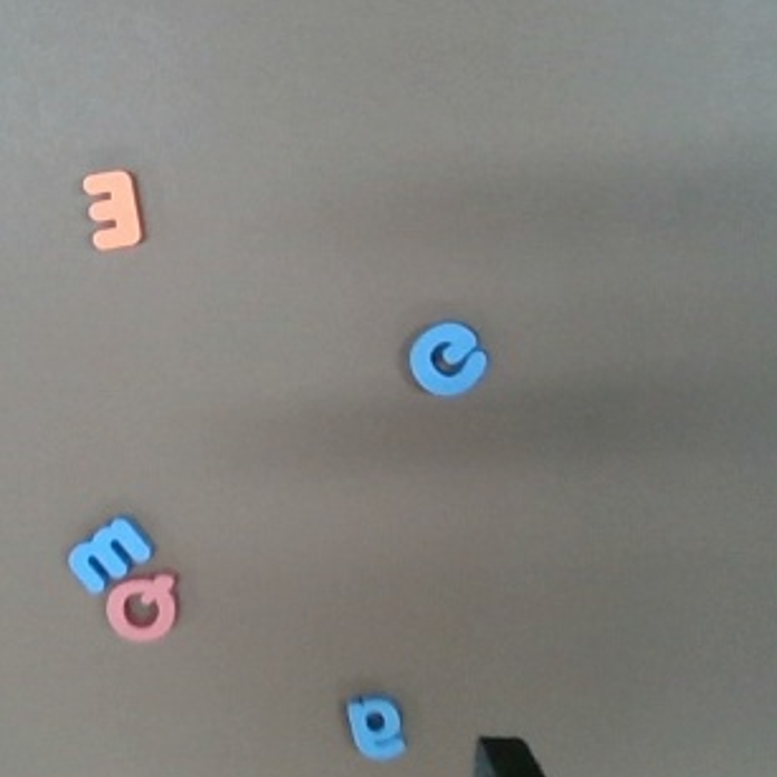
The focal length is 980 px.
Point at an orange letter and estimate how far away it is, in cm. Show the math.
Location: (115, 211)
Opposite edges: (107, 174), (119, 246)
Span in pixels = √((119 - 107)² + (246 - 174)²) = 73 px
Real span ≈ 3.1 cm
Distance from the camera = focal length × real span / span in pixels = 980 × 3.1 / 73 = 41.6 cm
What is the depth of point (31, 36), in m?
0.407
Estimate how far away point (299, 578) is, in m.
0.470
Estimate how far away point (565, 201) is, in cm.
42.0
